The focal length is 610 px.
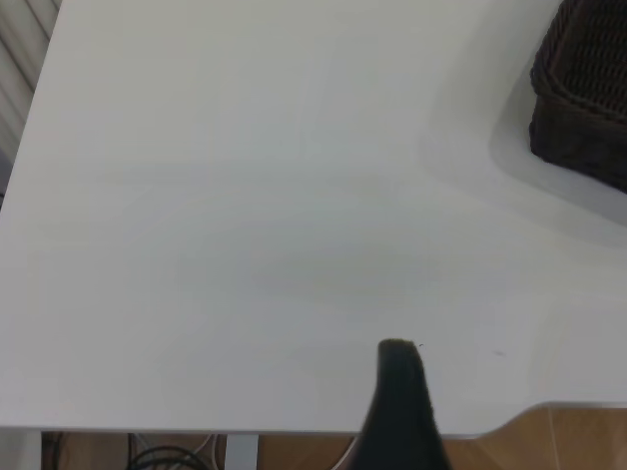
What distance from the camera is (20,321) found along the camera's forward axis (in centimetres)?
49.7

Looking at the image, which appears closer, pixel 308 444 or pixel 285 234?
pixel 285 234

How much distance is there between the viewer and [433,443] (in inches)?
3.46

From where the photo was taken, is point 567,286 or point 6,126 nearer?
point 567,286

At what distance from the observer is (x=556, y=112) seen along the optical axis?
47.9cm

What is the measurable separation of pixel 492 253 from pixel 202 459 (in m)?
1.00

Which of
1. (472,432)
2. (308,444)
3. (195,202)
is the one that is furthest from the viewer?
(308,444)

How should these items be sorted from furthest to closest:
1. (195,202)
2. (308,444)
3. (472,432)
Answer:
1. (308,444)
2. (195,202)
3. (472,432)

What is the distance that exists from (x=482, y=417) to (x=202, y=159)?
32.4 centimetres

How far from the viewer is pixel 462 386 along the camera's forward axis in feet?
1.53

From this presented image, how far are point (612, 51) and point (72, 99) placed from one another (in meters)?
0.51

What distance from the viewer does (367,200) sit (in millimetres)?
539

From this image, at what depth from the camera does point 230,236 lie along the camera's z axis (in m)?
0.53

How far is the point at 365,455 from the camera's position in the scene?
8.4 cm

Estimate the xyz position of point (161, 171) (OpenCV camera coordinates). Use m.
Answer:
(-0.137, -0.058, 0.557)

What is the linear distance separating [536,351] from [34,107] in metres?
0.50

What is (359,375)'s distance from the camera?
0.47 m

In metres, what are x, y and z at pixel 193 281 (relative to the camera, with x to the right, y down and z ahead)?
(-0.100, 0.039, 0.508)

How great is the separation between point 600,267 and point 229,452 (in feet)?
3.28

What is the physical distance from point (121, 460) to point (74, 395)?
0.96 meters

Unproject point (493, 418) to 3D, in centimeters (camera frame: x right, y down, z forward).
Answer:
(13.4, 13.7, 45.4)

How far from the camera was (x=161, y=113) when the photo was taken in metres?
0.58

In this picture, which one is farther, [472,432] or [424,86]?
[424,86]
